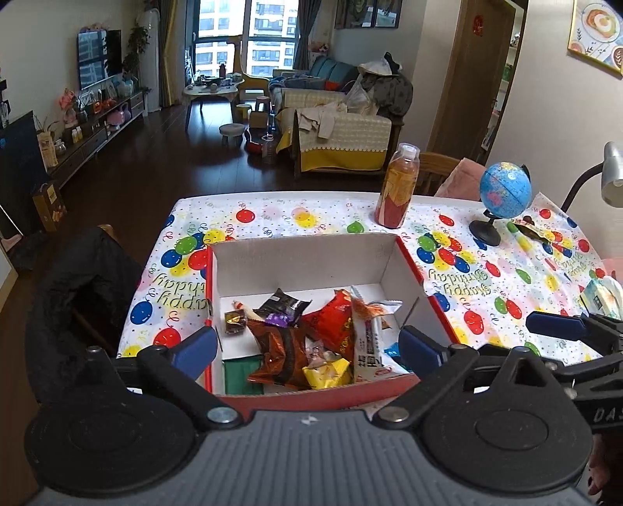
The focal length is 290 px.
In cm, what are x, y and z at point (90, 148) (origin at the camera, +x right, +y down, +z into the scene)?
(-214.4, -109.0, 211.2)

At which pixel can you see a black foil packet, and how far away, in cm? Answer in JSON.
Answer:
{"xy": [284, 308], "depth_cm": 40.5}

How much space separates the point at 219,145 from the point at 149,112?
2.117 metres

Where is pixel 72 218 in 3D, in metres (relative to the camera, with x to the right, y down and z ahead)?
(-1.767, -0.303, 1.635)

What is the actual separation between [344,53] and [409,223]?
358.8cm

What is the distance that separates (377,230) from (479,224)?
312 millimetres

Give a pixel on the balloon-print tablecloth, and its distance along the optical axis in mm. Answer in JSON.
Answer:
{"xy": [272, 212], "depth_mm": 627}

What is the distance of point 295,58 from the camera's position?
390.6cm

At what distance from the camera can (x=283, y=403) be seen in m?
0.256

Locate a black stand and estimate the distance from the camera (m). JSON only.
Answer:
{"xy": [485, 232], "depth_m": 0.652}

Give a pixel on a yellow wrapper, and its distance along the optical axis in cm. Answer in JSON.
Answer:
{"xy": [326, 373], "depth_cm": 30.6}

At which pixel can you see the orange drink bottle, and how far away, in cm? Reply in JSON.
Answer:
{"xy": [397, 187], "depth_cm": 56.6}

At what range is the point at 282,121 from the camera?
2346 mm

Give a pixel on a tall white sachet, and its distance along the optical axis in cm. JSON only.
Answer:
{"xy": [368, 346], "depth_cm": 31.7}

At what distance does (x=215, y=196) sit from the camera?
65.5 cm

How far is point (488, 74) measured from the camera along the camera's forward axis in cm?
190.2

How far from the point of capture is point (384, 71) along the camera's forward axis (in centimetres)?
184.2

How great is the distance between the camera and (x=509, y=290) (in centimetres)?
52.1

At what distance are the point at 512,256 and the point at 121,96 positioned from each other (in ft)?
14.062

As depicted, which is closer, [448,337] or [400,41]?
[448,337]

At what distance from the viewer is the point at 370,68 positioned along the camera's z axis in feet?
6.134

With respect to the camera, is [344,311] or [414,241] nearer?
[344,311]

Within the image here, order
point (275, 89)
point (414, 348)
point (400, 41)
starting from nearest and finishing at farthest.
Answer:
point (414, 348) < point (400, 41) < point (275, 89)
